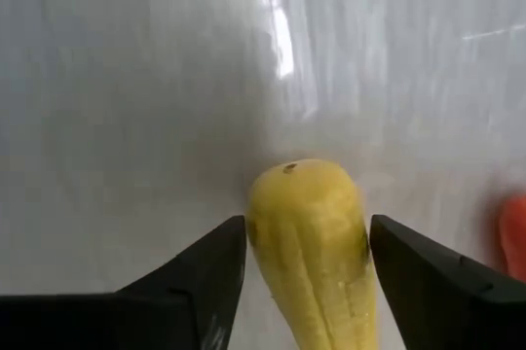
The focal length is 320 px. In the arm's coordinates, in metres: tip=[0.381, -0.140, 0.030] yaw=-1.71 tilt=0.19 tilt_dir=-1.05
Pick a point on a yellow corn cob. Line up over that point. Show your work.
Yellow corn cob: at (306, 227)
Going straight down, the gripper lands at: (308, 231)
Error right in the picture: about -0.004 m
Error up in the picture: about 0.008 m
Picture right, in the arm's axes = (cos(yaw), sin(yaw)) = (cos(-1.71), sin(-1.71)) = (-0.139, -0.990)
Picture up, in the arm's axes = (-sin(yaw), cos(yaw)) = (0.990, -0.139)
Move = error right * picture right + error up * picture up = -0.004 * (-0.139, -0.990) + 0.008 * (0.990, -0.139) = (0.008, 0.003) m
Target = tip + move = (0.381, -0.140) + (0.008, 0.003) = (0.389, -0.137) m
Distance to move = sqrt(0.008^2 + 0.003^2) = 0.009 m
Lined up already (within 0.02 m)? 0.009 < 0.02, so yes
